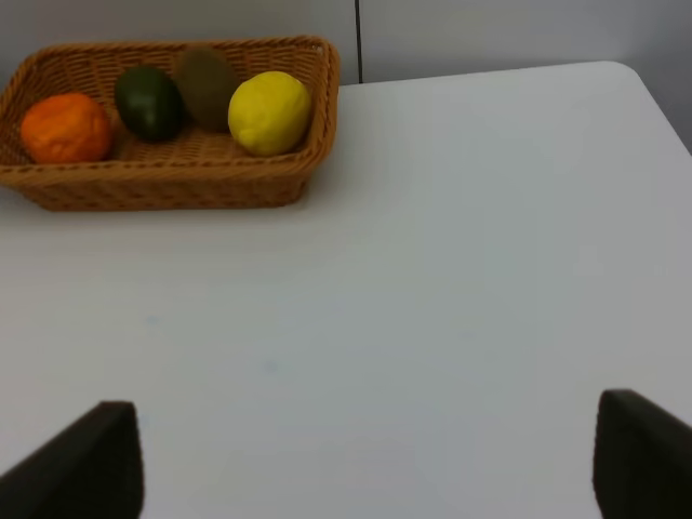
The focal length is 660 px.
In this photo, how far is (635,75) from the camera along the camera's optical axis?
0.64m

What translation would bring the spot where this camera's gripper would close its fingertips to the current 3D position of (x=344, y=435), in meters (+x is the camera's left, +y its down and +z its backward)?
(0.005, 0.077, -0.284)

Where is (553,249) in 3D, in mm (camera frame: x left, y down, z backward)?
(-153, -9, -496)

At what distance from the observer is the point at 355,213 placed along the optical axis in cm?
52.7

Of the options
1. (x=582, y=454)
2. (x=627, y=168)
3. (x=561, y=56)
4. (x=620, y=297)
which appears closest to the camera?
(x=582, y=454)

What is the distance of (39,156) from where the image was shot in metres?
0.52

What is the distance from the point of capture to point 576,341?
443mm

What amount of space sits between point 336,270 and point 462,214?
0.11 m

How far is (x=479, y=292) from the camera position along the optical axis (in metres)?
0.47

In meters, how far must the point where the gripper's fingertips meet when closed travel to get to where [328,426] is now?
0.30

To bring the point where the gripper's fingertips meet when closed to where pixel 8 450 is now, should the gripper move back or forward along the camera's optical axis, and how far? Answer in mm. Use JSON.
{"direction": "back", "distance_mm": 23}

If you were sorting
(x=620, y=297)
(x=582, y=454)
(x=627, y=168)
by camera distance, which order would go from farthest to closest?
(x=627, y=168) → (x=620, y=297) → (x=582, y=454)

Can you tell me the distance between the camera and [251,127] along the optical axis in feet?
1.69

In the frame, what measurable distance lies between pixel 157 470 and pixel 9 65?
1.525ft

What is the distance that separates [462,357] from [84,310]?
0.27m

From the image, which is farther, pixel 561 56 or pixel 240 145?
pixel 561 56

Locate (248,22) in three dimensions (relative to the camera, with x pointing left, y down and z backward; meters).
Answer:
(0.093, -0.222, -0.617)

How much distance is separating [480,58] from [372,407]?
1.271 feet

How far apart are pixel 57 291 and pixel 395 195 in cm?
26.7

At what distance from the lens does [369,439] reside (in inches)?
15.82

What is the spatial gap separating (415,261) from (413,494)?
17.6 cm

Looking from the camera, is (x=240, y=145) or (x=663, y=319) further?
(x=240, y=145)

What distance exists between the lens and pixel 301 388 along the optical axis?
0.43 m

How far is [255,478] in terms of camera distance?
388 millimetres

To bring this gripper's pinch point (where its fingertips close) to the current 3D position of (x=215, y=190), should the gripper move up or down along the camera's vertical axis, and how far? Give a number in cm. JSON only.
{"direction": "up", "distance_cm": 8.4}

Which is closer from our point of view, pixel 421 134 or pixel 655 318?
pixel 655 318

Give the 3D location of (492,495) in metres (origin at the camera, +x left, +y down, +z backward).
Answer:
(-0.082, 0.133, -0.377)
